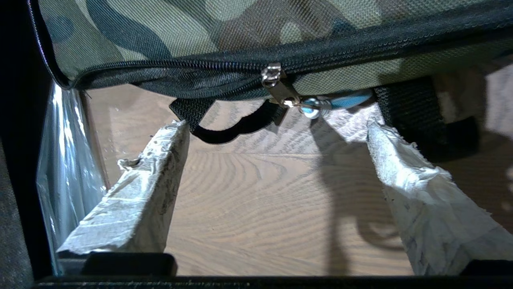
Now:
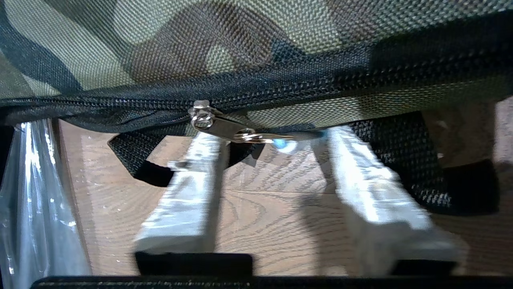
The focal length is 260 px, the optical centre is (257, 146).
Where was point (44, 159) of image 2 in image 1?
[75, 130]
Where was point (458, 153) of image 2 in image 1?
[458, 116]
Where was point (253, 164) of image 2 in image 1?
[275, 130]
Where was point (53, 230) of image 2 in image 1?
[86, 194]
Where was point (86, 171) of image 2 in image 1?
[115, 141]
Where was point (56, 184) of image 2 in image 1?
[87, 153]
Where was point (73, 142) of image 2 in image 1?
[100, 114]
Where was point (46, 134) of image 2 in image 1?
[76, 107]
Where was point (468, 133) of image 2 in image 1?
[467, 99]
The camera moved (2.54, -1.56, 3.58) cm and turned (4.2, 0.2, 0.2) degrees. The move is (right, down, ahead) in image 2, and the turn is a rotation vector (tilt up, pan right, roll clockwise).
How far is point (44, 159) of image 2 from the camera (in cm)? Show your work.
Same point in image 1: (75, 130)
Lens distortion: small
Corrected for the turn = (75, 130) rotated by (-4.2, -0.2, -0.2) degrees = (74, 150)
Disparity in x = 74 - 44 = 30 px
Pixels from centre = 74 - 257 = -183 px
Depth = (focal length * move right - pixels from centre * move ahead) / disparity = (260 * 2.54 - (-183) * 3.58) / 30 = (660.4 - (-655.14)) / 30 = 1315.54 / 30 = 43.9 cm
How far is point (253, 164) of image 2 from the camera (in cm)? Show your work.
Same point in image 1: (275, 130)
Lens distortion: small
Corrected for the turn = (275, 130) rotated by (-4.2, -0.2, -0.2) degrees = (274, 149)
Disparity in x = 274 - 253 = 21 px
Pixels from centre = 274 - 257 = 17 px
Depth = (focal length * move right - pixels from centre * move ahead) / disparity = (260 * 2.54 - 17 * 3.58) / 21 = (660.4 - 60.86) / 21 = 599.54 / 21 = 28.5 cm
